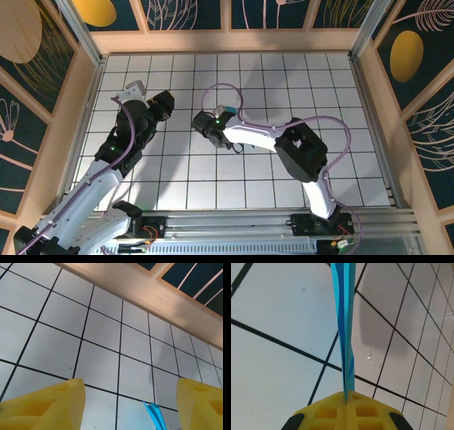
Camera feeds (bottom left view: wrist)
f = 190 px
> What translation, sideways and vertical only, points the jaws at the paper plane @ (153, 417)? I need it in centimeters. No need to be exact.
Right 5 centimeters, then down 30 centimeters
> how far is the paper plane @ (153, 417) in front of gripper along the direction its pointing
I need it in centimeters. No need to be exact.
21 centimeters
